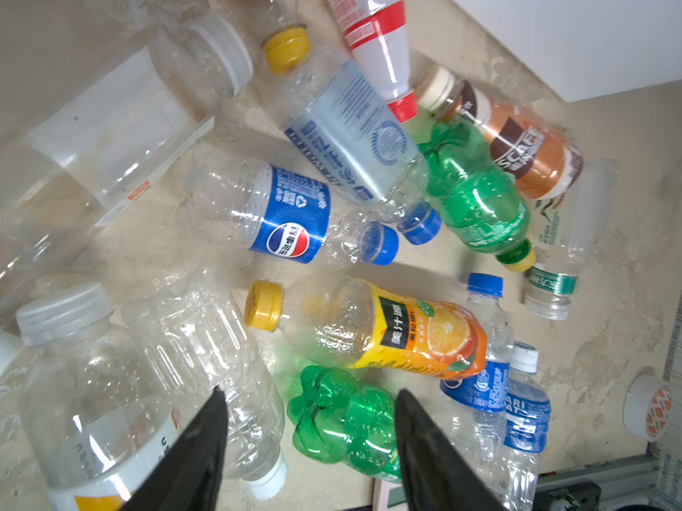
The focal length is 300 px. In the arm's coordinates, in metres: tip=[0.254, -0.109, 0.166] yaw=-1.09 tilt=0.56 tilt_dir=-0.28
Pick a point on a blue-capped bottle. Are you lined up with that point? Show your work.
Blue-capped bottle: at (253, 206)
Going straight down, the gripper lands at: (236, 287)
Gap right in the picture: about 0.001 m
Gap up in the picture: about 0.058 m
Picture right, in the arm's axes = (cos(yaw), sin(yaw)) = (cos(-1.09), sin(-1.09)) = (0.462, -0.887)
Picture up, in the arm's axes = (-sin(yaw), cos(yaw)) = (0.887, 0.462)
Move = gap right * picture right + gap up * picture up = 0.001 * (0.462, -0.887) + 0.058 * (0.887, 0.462) = (0.052, 0.026) m
Goal = tip + move = (0.254, -0.109) + (0.052, 0.026) = (0.306, -0.083) m
Distance to move = sqrt(0.052^2 + 0.026^2) = 0.058 m
Lined up (within 0.02 m)? 0.058 >= 0.02, so no
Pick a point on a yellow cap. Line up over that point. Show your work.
Yellow cap: at (265, 294)
Going straight down, the gripper lands at: (236, 287)
Gap right in the picture: about 0.012 m
Gap up in the picture: about 0.004 m
Picture right, in the arm's axes = (cos(yaw), sin(yaw)) = (cos(-1.09), sin(-1.09)) = (0.462, -0.887)
Picture up, in the arm's axes = (-sin(yaw), cos(yaw)) = (0.887, 0.462)
Move = gap right * picture right + gap up * picture up = 0.012 * (0.462, -0.887) + 0.004 * (0.887, 0.462) = (0.009, -0.009) m
Goal = tip + move = (0.254, -0.109) + (0.009, -0.009) = (0.263, -0.118) m
Distance to move = sqrt(0.009^2 + (-0.009)^2) = 0.013 m
Lined up to begin with (within 0.02 m)? 0.013 < 0.02, so yes
